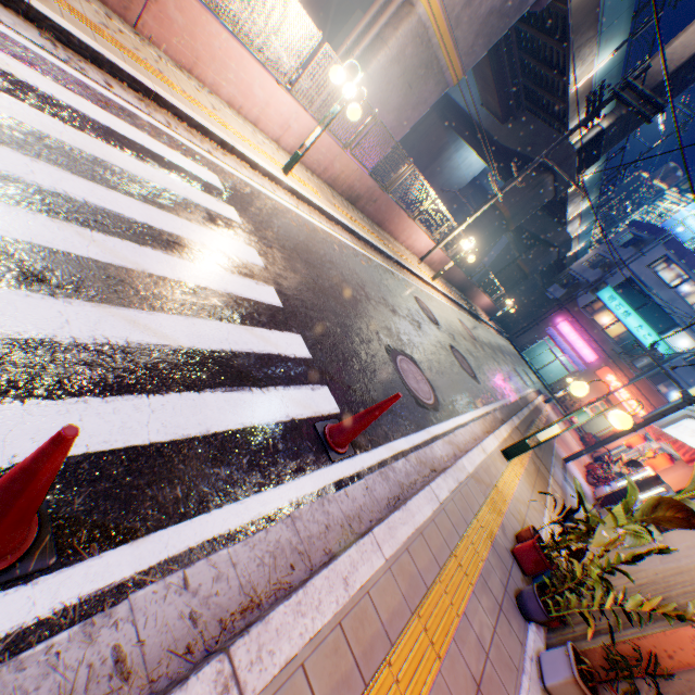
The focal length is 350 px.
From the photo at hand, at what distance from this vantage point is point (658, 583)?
3.56m

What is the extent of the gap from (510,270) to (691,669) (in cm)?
3423

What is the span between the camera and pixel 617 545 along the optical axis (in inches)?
132

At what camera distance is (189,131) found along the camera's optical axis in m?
5.46

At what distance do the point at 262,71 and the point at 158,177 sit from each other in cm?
486

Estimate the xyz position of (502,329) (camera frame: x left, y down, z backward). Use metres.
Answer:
(-16.30, -1.89, -36.59)

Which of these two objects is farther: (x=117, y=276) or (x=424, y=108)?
(x=424, y=108)

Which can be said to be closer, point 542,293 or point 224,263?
point 224,263

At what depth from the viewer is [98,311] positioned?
92.2 inches

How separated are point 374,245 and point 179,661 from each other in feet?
33.7

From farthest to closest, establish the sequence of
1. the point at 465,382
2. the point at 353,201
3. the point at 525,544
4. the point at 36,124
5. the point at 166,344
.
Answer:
the point at 353,201 > the point at 465,382 > the point at 525,544 > the point at 36,124 > the point at 166,344

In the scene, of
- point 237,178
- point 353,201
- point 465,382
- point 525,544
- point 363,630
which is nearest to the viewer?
point 363,630

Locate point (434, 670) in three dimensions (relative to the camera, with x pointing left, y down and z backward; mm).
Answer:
(-585, 2163, -2326)

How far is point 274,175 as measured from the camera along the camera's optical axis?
273 inches

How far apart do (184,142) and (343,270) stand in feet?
11.3

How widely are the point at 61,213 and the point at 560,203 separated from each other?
32872 millimetres

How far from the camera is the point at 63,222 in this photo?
2.58 metres

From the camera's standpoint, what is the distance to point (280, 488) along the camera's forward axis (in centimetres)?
258

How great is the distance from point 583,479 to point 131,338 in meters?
16.2

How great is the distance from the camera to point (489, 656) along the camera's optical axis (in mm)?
2850

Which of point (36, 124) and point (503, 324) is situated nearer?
point (36, 124)

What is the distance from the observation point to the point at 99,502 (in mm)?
1704

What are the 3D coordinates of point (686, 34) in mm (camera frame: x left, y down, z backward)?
(-16556, -15284, -16953)
